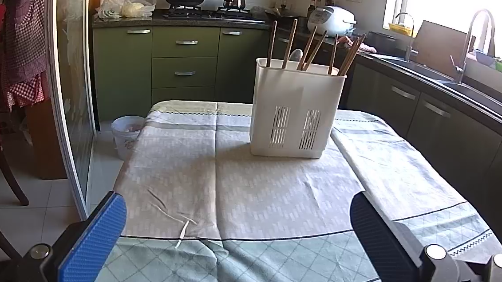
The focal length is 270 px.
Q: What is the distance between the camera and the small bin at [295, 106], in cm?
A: 43.2 cm.
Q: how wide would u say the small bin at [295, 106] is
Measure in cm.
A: 13.9 cm.
